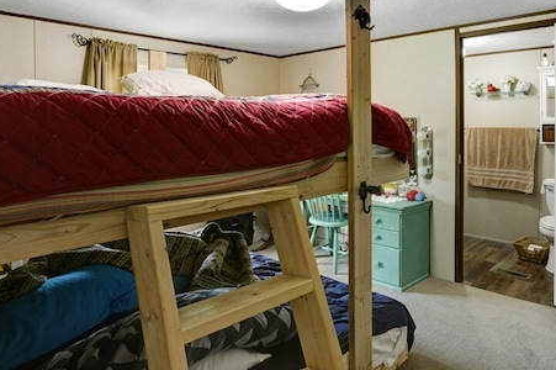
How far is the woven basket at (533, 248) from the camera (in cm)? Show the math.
Edge pixels: (513, 246), (550, 246)
True size ≈ 38.1 cm
Size in the image = 550 - 513 = 37 px
Focal length ≈ 380 px
Depth = focal length · true size / size in the image = 380 · 38.1 / 37 = 391.3 cm
